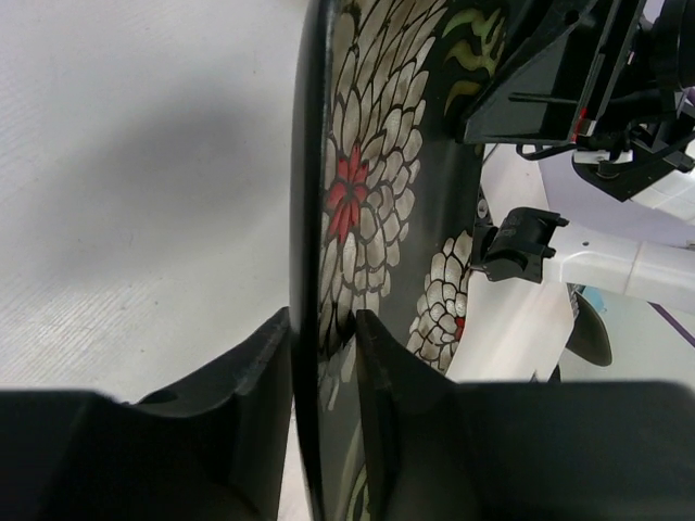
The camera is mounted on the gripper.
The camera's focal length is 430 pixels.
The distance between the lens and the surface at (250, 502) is 7.6 cm.
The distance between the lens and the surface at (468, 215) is 24.7 cm.
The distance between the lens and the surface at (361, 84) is 11.8 cm.
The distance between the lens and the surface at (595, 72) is 22.8 cm.
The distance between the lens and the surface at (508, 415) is 3.2 cm.
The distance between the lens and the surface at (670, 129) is 31.3 cm.
